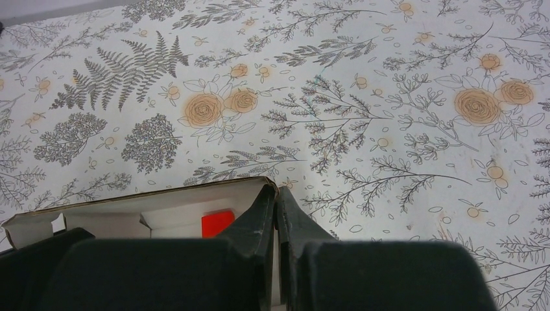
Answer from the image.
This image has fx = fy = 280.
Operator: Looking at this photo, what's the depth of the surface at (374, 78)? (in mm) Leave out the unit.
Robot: 280
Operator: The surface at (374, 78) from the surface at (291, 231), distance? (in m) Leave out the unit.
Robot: 0.24
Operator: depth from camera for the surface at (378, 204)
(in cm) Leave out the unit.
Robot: 23
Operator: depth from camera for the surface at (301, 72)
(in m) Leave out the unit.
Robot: 0.29
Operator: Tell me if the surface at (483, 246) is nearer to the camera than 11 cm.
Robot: No.
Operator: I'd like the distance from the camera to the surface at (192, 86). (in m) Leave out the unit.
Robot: 0.30
